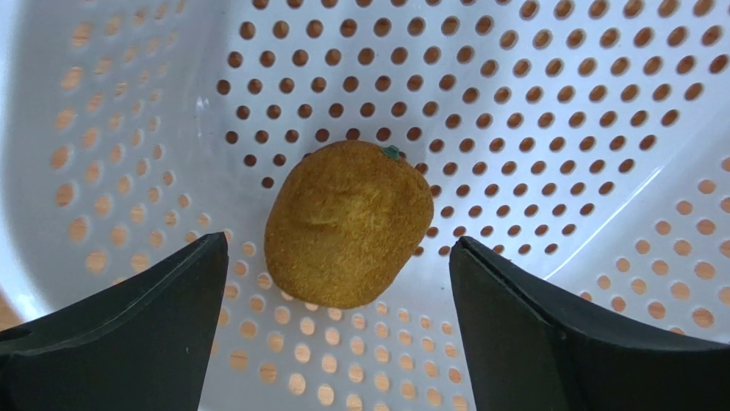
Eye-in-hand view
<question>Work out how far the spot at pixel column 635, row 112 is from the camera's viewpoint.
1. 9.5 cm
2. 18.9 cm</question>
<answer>2</answer>
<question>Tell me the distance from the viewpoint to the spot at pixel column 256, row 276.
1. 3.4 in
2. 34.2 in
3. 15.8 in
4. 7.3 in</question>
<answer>4</answer>
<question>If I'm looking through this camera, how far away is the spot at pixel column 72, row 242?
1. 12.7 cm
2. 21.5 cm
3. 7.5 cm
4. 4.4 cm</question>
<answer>1</answer>
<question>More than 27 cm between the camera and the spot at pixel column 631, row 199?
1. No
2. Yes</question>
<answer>1</answer>
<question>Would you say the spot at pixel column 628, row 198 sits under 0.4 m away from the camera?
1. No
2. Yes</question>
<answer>2</answer>
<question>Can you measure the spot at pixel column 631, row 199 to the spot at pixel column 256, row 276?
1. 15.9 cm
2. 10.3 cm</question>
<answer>1</answer>
